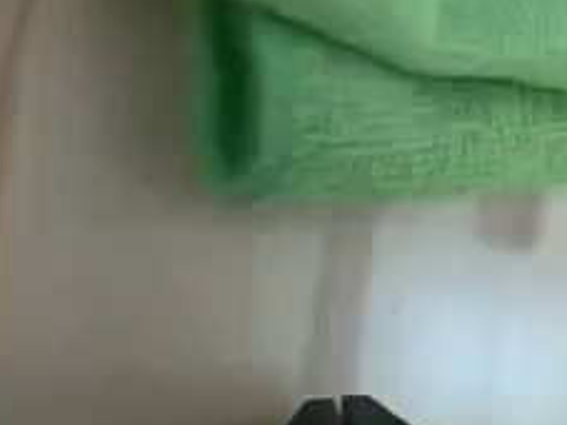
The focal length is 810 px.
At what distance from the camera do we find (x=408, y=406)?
12.9cm

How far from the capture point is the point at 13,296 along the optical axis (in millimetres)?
95

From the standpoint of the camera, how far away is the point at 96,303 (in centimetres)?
10.0

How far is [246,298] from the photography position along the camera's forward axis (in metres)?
0.11

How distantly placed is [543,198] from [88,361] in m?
0.09

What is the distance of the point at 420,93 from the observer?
109 millimetres

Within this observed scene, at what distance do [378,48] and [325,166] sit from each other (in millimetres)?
16

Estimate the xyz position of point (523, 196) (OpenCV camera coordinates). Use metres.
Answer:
(0.042, -0.003, 0.145)

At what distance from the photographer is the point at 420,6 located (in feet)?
0.34

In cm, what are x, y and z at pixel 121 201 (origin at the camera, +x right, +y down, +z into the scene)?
(-2.1, -0.1, 10.3)

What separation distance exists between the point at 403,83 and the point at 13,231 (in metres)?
0.05

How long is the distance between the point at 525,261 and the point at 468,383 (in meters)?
0.03

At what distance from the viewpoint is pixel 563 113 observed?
0.402 feet

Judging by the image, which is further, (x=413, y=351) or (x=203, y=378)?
(x=413, y=351)

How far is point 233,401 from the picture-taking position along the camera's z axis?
0.365 ft

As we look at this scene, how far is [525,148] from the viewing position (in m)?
0.12

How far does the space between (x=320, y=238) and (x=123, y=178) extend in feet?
0.10

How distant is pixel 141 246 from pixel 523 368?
0.08 m

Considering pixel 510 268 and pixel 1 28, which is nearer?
pixel 1 28

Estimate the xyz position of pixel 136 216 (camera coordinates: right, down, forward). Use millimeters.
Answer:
(-19, 1, 104)

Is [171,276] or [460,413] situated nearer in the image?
[171,276]
